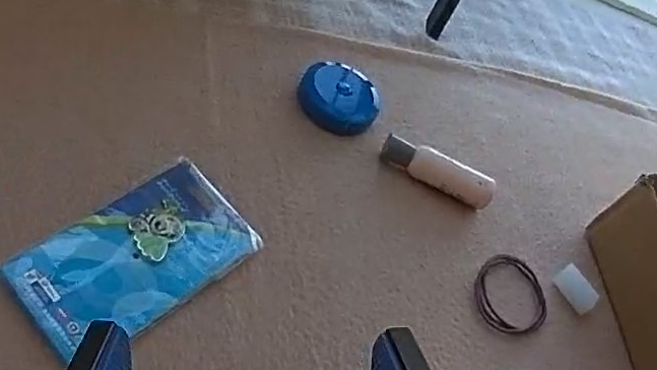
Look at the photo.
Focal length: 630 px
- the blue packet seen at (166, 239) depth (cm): 28.0
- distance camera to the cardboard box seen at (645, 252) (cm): 33.7
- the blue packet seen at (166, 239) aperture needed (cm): 5.6
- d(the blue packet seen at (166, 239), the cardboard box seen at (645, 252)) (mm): 293
